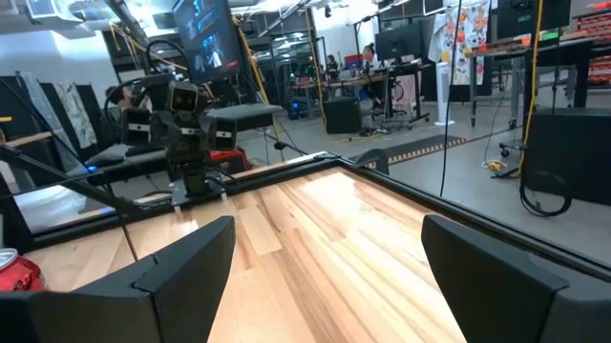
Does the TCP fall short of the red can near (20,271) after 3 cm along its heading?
yes

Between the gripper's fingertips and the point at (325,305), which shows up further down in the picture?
the point at (325,305)

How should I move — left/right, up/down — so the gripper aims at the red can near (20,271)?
left 19.6 cm / down 7.5 cm

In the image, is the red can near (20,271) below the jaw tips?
yes

